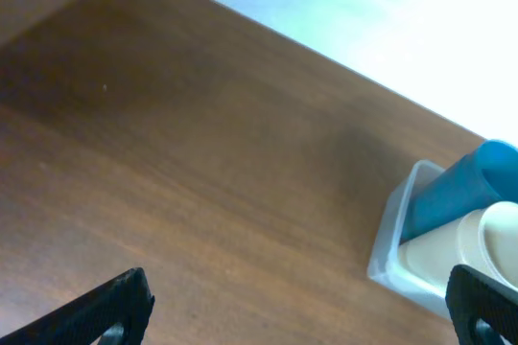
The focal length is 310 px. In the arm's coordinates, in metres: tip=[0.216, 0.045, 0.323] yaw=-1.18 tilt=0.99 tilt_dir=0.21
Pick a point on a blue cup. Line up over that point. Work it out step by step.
Blue cup: pixel (470, 193)
Where the gripper would land: (227, 330)
Error right in the image ≈ 0.248 m
Error up in the image ≈ 0.140 m
Image right, in the arm's axes = (cos(yaw), sin(yaw)) = (cos(-1.18), sin(-1.18)) = (0.381, -0.925)
Image up, in the arm's axes = (-sin(yaw), cos(yaw)) = (0.925, 0.381)
Move = error right × image right + error up × image up = 0.248 × (0.381, -0.925) + 0.140 × (0.925, 0.381) = (0.224, -0.176) m
Goal = tip + move = (0.216, 0.045) + (0.224, -0.176) = (0.440, -0.131) m
Length of the move = √(0.224² + (-0.176)²) = 0.285 m
Lined up already (within 0.02 m)? 0.285 ≥ 0.02, so no
